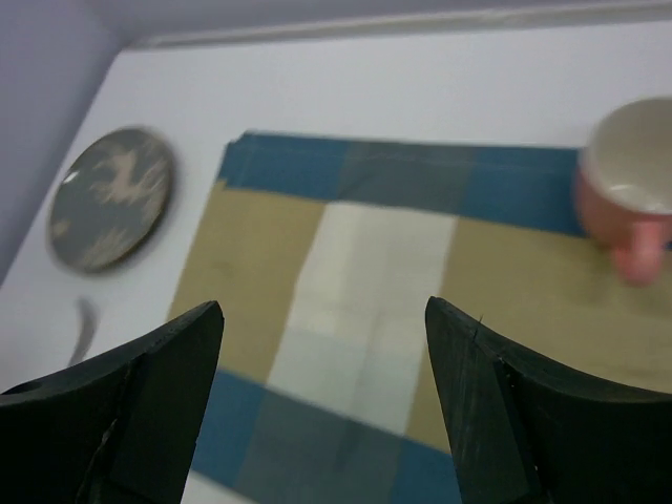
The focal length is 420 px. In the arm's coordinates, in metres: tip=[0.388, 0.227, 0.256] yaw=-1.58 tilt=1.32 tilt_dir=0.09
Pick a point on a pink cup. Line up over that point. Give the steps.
Pink cup: at (624, 181)
Where the gripper would land: (434, 384)
Gap right in the image ≈ 0.174 m
Gap up in the image ≈ 0.149 m
Image right, in the arm's axes = (cos(yaw), sin(yaw)) = (cos(-1.58), sin(-1.58)) = (-0.009, -1.000)
Image up, in the arm's axes = (-sin(yaw), cos(yaw)) = (1.000, -0.009)
Move = gap right × image right + gap up × image up = 0.174 × (-0.009, -1.000) + 0.149 × (1.000, -0.009) = (0.147, -0.175) m
Target = tip + move = (0.388, 0.227) + (0.147, -0.175) = (0.535, 0.052) m
Length of the move = √(0.147² + (-0.175)²) = 0.229 m
Lined up to begin with (within 0.02 m)? 0.229 ≥ 0.02, so no
